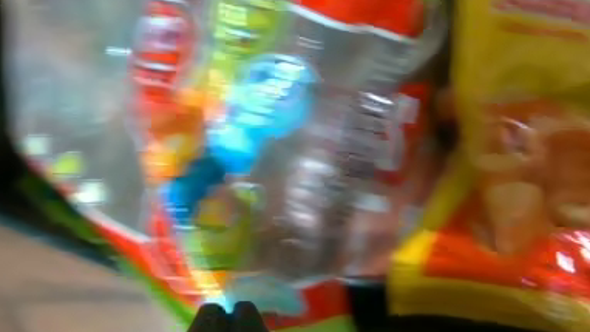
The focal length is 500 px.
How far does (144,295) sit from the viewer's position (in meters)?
0.22

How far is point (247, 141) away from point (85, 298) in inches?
6.32

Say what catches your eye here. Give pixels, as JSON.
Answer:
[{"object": "yellow snack packet", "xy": [549, 159]}]

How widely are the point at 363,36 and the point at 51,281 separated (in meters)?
0.20

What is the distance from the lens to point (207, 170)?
119mm

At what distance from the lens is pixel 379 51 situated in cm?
11.9

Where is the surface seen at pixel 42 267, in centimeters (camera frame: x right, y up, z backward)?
(-12.7, -5.2, -23.7)

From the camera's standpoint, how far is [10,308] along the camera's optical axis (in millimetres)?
247

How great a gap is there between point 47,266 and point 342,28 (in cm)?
19.8

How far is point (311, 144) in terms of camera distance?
0.12 m

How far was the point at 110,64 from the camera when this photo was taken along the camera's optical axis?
128mm

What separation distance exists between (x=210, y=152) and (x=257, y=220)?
2.0cm

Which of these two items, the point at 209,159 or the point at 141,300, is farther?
the point at 141,300

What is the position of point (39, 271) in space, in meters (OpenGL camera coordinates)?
(-0.129, -0.053, -0.238)

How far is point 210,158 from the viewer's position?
11.9cm

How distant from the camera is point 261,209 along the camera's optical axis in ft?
0.40
